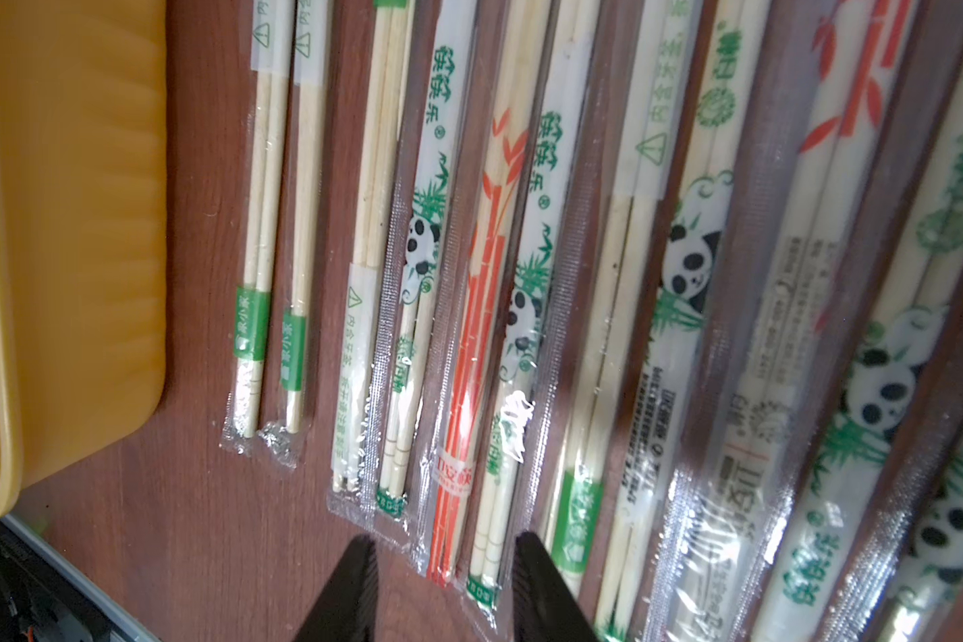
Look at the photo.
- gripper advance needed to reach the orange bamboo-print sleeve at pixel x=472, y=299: 57 mm.
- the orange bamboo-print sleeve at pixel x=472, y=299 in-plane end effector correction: 4 mm to the right and 31 mm up.
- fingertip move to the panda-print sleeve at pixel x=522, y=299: 18 mm to the right, 33 mm up and 52 mm forward.
